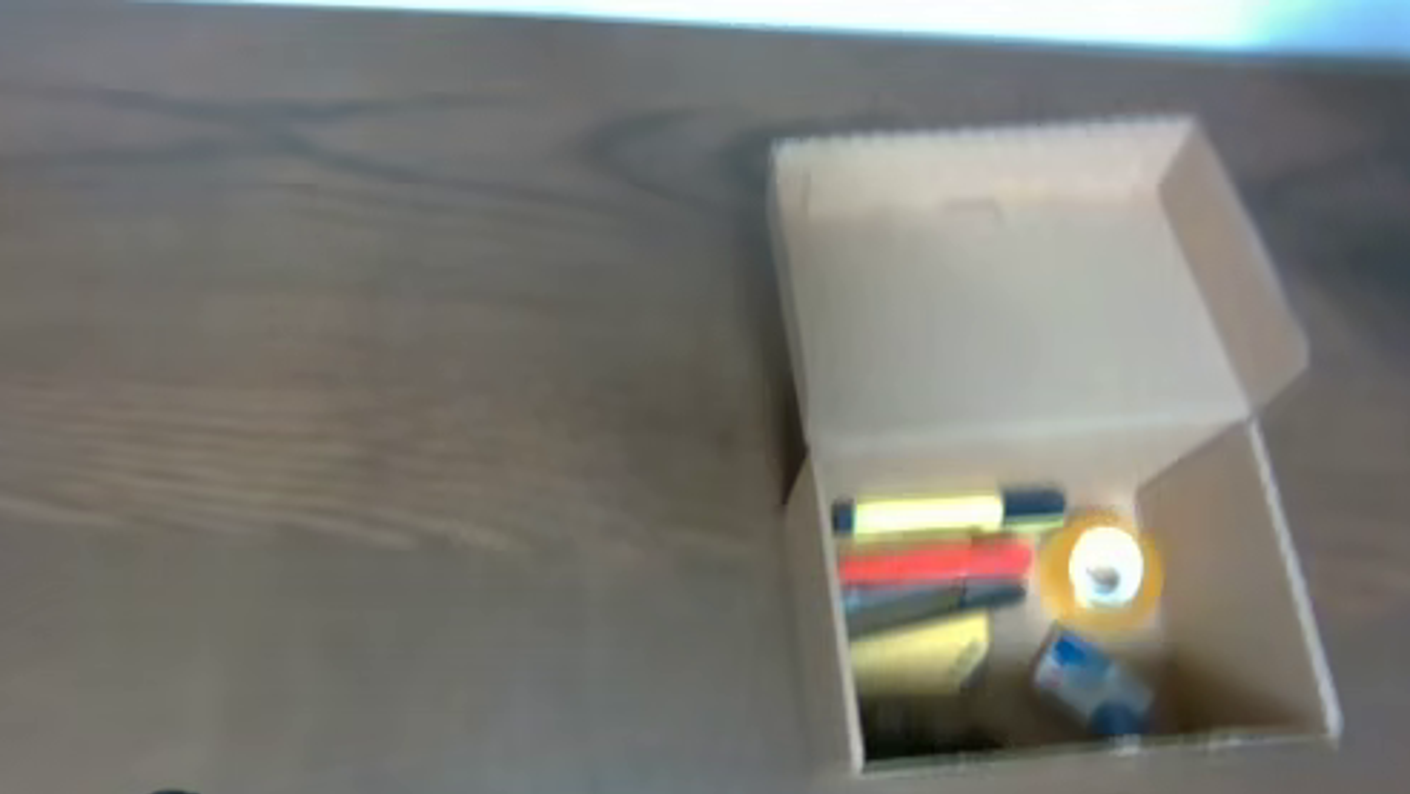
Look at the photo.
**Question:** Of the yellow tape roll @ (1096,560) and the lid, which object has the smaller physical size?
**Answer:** The yellow tape roll.

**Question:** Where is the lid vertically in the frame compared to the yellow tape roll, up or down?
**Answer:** Up.

